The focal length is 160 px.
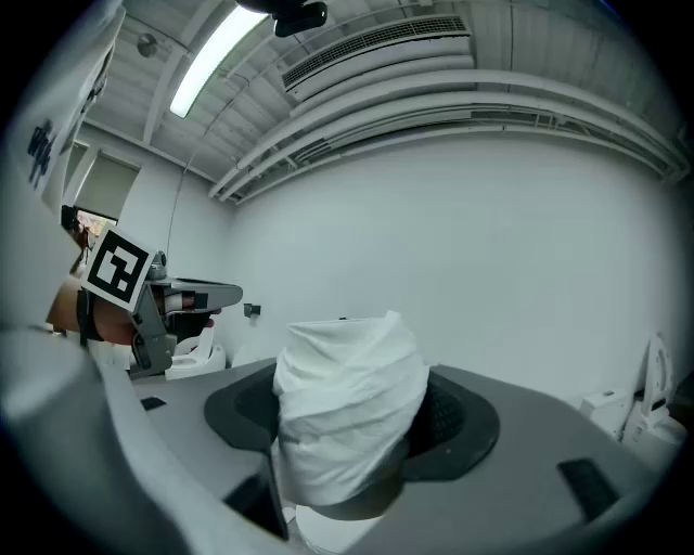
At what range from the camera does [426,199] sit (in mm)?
961

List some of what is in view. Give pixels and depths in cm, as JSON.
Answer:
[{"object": "new toilet paper roll", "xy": [347, 413], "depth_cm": 6.2}]

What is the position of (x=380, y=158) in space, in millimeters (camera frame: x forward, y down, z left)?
(1178, -990, -272)

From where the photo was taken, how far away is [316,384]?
0.237ft

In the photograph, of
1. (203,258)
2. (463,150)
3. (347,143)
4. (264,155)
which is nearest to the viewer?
(463,150)

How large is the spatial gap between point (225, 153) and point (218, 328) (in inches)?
95.20

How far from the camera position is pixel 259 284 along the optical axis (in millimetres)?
1606

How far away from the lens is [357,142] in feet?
3.96

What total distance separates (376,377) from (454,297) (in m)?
0.94

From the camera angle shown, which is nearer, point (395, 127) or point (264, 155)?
point (395, 127)

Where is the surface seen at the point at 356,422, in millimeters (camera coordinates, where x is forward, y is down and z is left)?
(61, 67, -4)

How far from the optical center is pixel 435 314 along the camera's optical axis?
84.8cm

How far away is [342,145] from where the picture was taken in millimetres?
1286

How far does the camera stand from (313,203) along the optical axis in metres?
1.42

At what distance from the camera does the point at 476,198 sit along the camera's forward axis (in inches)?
31.96

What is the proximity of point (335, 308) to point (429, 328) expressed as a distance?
0.63 m

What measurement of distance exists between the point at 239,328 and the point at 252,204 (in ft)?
5.52

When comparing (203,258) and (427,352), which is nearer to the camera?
(427,352)
